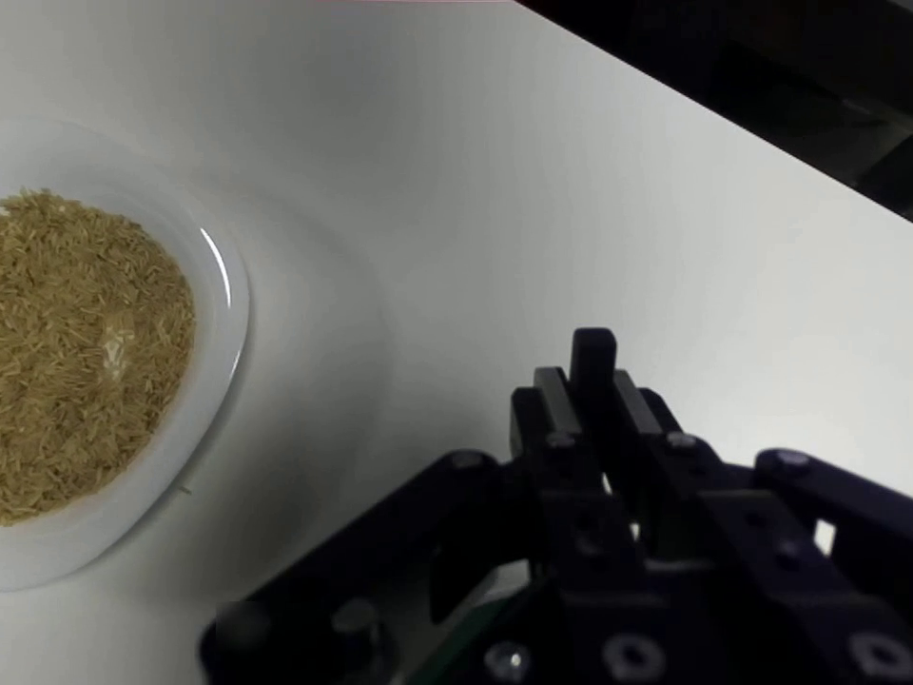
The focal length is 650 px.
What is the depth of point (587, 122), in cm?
35.3
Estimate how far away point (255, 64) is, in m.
0.371
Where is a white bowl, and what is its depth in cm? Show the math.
Pixel: (9, 155)
Edge pixels: (54, 123), (54, 578)
Apparent size = 578 - 123 = 455 px
Actual size ≈ 22.4 cm
Depth = focal length * actual size / apparent size = 650 * 22.4 / 455 = 32.0 cm
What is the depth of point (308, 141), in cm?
36.0
